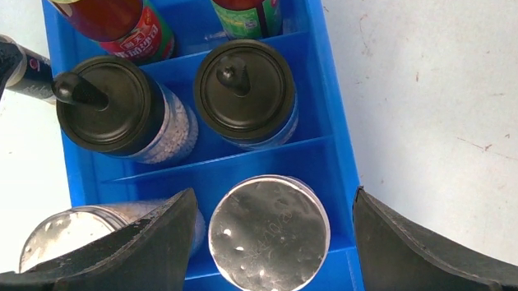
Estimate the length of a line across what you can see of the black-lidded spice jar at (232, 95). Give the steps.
Physical size ≈ 6.1 cm
Edge pixels: (194, 100), (294, 89)
Size in pixels = √((294 − 194)² + (100 − 89)²) = 101 px
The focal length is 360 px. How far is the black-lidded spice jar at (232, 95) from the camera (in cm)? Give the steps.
Depth = focal length × physical size / size in pixels = 360 × 6.1 / 101 = 21.7 cm
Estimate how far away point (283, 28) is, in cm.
32.7
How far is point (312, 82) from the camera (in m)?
0.288
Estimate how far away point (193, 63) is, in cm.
28.3
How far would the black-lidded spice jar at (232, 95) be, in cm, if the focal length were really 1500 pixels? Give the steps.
Depth = focal length × physical size / size in pixels = 1500 × 6.1 / 101 = 90.6 cm
